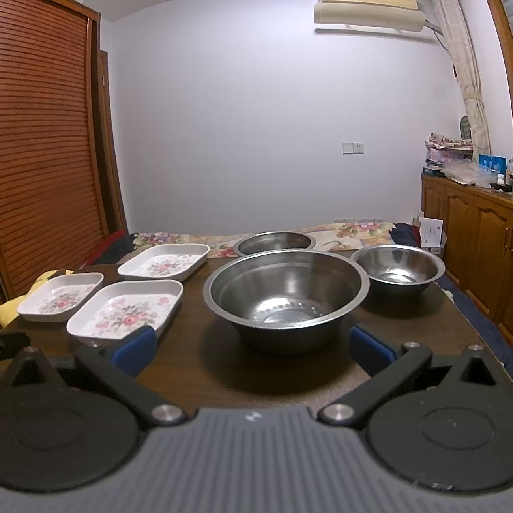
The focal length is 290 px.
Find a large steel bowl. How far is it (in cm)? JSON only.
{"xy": [287, 294], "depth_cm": 37.9}
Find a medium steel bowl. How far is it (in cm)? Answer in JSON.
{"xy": [397, 268], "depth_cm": 39.4}
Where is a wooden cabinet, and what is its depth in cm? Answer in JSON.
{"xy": [498, 253], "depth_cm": 113.3}
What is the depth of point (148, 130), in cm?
221.4
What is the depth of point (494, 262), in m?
1.172
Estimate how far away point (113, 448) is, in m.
0.042
